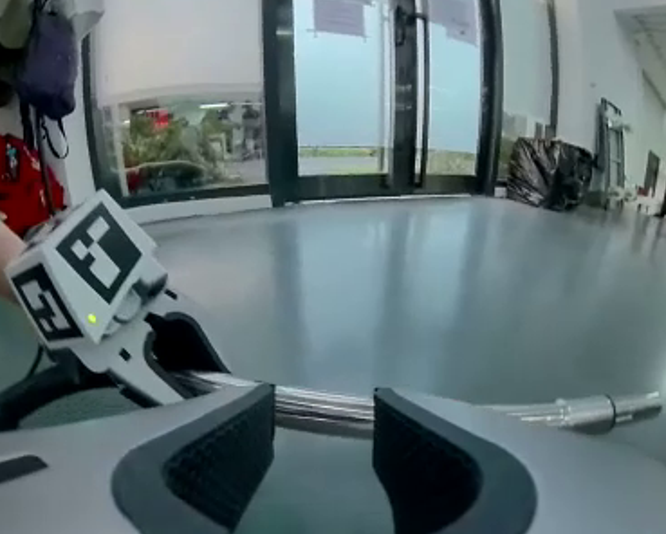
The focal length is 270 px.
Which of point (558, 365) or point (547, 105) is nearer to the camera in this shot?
point (558, 365)

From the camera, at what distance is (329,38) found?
4.094 feet

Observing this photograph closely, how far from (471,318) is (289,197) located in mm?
1212

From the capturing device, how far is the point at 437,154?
1758 millimetres

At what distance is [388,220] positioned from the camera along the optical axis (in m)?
1.224

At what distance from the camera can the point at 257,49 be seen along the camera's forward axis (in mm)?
1159

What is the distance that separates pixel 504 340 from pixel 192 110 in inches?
61.60

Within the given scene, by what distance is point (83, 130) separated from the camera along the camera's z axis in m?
0.958

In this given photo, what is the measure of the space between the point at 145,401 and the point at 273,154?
4.656ft

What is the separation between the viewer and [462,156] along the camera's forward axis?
1842mm

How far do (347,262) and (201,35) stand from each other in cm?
137.1

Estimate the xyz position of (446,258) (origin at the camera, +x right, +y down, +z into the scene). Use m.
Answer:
(0.351, -0.024, 0.815)

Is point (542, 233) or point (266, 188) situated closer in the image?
point (542, 233)

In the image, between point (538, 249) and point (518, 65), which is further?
point (518, 65)

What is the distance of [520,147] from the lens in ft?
5.922

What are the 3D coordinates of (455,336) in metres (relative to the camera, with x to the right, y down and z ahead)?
(0.226, 0.128, 0.475)

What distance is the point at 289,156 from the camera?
55.95 inches

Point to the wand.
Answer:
(573, 412)
